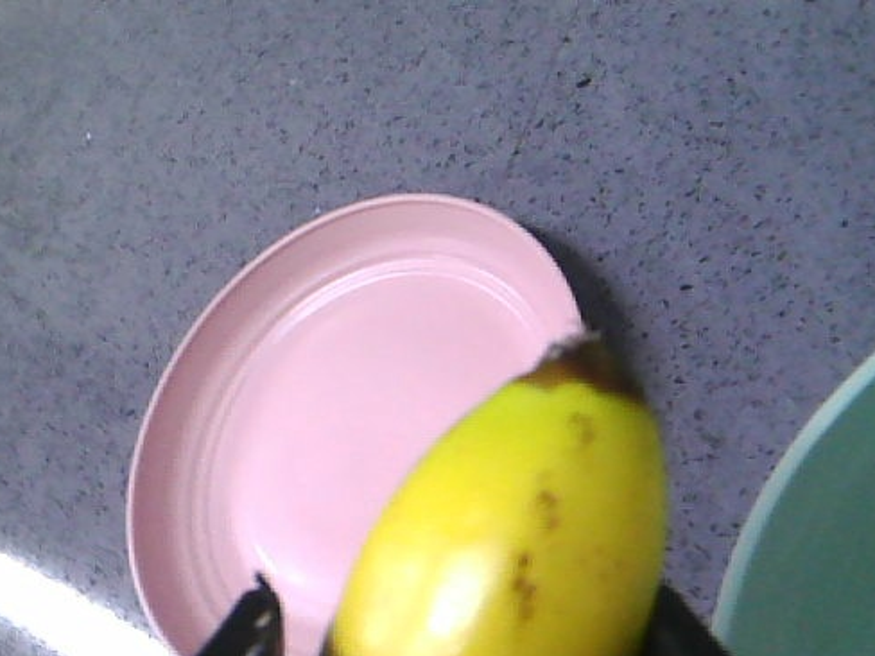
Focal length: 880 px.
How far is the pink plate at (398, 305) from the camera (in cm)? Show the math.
Physical size ≈ 19.8 cm
Edges: (157, 628), (479, 204)
Apparent size = √((479 - 157)² + (628 - 204)²) = 532 px
Depth = focal length · physical size / apparent size = 880 · 19.8 / 532 = 32.8 cm
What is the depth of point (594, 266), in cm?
32.4
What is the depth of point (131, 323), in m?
0.445
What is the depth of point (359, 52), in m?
0.452
